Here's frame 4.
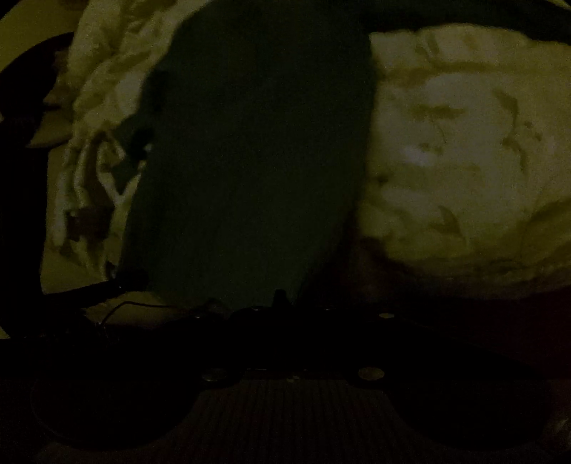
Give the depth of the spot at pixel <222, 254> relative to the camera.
Roughly 299 millimetres.

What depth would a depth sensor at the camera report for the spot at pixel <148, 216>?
349 millimetres from the camera.

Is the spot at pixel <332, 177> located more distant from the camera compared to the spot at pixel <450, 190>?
yes

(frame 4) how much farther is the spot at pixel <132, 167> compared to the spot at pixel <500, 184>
245 millimetres farther.

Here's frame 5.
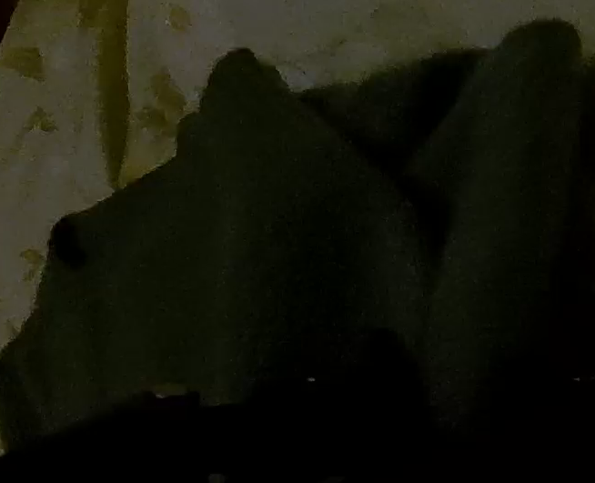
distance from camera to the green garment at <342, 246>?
It's 153 millimetres away.

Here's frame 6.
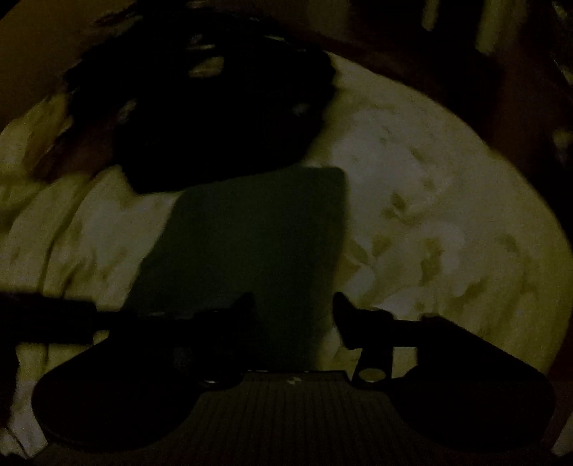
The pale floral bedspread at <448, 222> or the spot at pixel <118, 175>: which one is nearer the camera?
The pale floral bedspread at <448, 222> is in front.

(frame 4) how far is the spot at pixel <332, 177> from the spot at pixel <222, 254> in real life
Estimated: 150 millimetres.

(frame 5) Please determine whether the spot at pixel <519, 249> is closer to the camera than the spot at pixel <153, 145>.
yes

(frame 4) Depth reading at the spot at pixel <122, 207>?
The spot at pixel <122, 207> sits about 434 millimetres away.

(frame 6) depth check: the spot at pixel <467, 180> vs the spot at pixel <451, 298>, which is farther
Farther: the spot at pixel <467, 180>

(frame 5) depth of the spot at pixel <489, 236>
About 125 millimetres from the camera.

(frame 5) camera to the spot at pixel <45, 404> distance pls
That's 331 millimetres.

